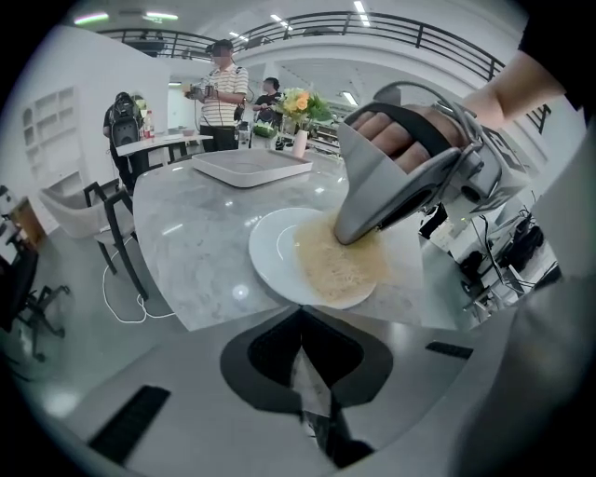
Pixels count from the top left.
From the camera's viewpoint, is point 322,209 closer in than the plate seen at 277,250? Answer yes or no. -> no
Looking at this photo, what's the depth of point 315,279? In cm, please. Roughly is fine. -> Close to 12 cm.
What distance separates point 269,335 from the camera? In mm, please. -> Close to 62 mm.
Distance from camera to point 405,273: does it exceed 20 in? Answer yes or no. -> no
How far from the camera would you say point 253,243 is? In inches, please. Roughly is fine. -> Approximately 6 in.
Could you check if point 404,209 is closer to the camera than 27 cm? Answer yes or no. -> yes
